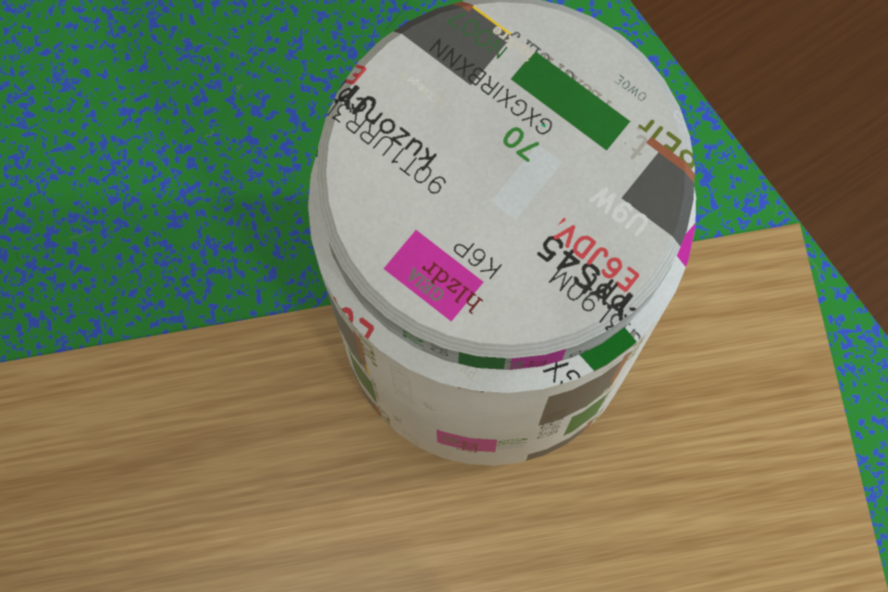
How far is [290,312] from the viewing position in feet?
1.337

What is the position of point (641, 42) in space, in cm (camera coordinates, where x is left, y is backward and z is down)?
(-5.3, -42.6, -6.8)

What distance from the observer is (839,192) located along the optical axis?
1.299 meters

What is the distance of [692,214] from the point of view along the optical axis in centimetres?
29.8

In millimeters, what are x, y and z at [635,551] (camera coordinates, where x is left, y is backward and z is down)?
(-48, -393, 64)

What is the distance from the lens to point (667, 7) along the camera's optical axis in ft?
4.389

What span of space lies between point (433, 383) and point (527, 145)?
48mm

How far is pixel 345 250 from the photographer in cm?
27.7

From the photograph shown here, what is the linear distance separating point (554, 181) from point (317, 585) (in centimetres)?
15.3

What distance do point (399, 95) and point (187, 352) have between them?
0.144m

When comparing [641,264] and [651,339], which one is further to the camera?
[651,339]

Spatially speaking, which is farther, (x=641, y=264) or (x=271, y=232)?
(x=271, y=232)

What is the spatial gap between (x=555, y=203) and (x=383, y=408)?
10.8 cm

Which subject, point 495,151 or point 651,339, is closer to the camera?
point 495,151

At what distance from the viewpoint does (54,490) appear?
1.302 ft

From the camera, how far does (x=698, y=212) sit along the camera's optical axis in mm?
414

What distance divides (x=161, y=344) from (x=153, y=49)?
0.268 feet

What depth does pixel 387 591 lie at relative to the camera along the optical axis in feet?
1.282

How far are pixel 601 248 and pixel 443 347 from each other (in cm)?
3.3

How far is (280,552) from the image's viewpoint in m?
0.393

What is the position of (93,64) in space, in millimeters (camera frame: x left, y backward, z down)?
(94, -425, -62)
